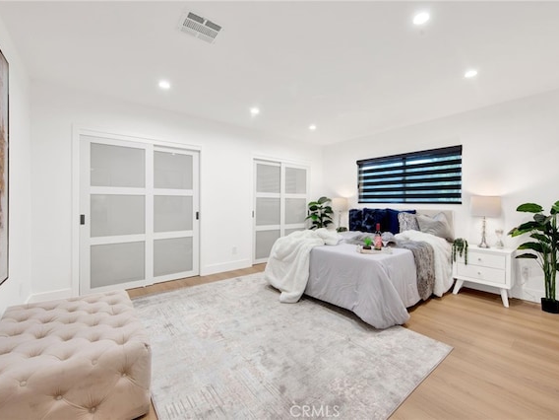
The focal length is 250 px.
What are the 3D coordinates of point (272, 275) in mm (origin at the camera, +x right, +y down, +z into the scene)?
(-96, 911, 3549)

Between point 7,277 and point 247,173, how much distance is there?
327cm

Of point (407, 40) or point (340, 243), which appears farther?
point (340, 243)

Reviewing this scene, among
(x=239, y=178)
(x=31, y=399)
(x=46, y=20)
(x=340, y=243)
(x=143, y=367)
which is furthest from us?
(x=239, y=178)

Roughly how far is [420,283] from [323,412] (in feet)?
6.84

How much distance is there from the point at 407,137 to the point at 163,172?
4031 mm

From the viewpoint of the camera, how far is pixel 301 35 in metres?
2.06

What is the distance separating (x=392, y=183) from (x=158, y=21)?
410 centimetres

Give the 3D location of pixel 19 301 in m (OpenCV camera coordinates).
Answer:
(-2.50, 0.88, 2.55)

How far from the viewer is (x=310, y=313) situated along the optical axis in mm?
2776

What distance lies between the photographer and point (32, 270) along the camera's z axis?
9.81 feet

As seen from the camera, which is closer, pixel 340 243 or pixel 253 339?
pixel 253 339

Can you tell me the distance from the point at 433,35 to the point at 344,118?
6.72ft

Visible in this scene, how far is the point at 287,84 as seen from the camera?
116 inches

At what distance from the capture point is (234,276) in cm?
413

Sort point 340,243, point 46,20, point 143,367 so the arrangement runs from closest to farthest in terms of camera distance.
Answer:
point 143,367
point 46,20
point 340,243

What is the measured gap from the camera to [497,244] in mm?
3254

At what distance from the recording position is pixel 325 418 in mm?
1428

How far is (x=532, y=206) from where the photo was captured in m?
2.78

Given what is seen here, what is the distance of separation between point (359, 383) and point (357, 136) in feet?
14.5

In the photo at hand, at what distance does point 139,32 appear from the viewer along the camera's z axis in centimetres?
212

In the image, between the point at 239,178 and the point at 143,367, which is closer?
the point at 143,367

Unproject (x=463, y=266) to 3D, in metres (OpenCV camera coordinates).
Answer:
(2.43, 0.75, 3.27)
